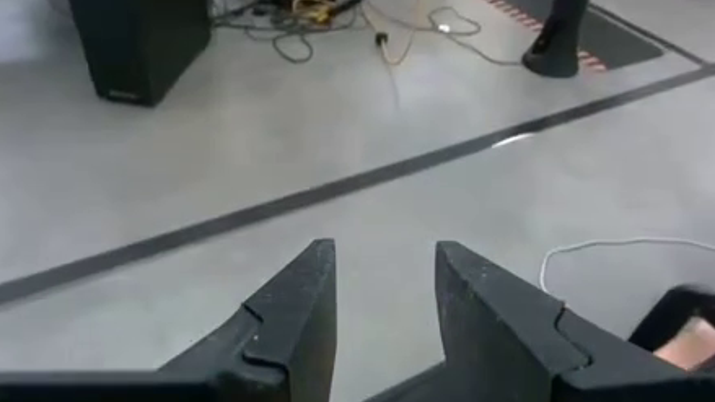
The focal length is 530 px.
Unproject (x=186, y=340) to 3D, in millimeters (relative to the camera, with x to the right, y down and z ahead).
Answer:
(-430, 350, 1328)

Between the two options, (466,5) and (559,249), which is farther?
(466,5)

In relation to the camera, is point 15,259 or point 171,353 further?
point 15,259

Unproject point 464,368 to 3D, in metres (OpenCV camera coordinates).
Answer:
(0.018, 0.028, 0.090)

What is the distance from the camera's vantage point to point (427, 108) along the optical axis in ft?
7.17

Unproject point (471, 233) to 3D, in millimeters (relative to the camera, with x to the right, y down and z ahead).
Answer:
(355, 100, 1671)

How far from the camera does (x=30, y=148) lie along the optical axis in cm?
180.9

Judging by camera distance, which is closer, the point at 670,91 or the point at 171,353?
the point at 171,353

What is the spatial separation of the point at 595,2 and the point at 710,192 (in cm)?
164.1

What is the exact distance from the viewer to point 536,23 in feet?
9.31

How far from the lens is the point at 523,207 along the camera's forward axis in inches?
69.94

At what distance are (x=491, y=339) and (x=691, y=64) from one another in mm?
3080

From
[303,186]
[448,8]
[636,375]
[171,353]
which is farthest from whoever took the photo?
[448,8]

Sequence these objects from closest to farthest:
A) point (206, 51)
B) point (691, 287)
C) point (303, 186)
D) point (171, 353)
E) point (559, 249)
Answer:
point (691, 287), point (171, 353), point (559, 249), point (303, 186), point (206, 51)

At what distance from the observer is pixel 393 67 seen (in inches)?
94.57

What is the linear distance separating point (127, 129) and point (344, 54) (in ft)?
3.43

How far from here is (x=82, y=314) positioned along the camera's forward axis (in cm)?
136.0

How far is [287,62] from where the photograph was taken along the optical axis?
2371 millimetres

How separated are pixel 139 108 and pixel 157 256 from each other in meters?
0.79

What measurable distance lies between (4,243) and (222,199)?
64.0 cm

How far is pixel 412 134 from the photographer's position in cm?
204.4

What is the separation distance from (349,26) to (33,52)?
148.0 centimetres

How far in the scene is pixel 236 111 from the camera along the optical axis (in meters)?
2.07
